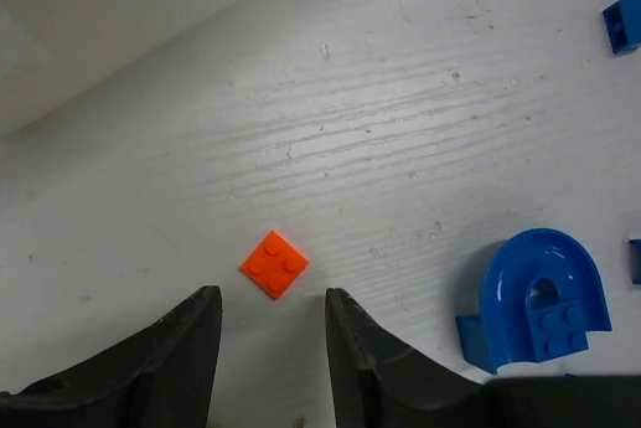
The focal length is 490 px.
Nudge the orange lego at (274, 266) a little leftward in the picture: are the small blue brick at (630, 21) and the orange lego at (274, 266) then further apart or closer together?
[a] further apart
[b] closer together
a

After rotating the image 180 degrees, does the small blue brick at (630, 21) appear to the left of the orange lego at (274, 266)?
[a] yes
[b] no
a

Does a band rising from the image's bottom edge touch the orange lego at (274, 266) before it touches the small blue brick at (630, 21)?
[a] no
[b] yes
b

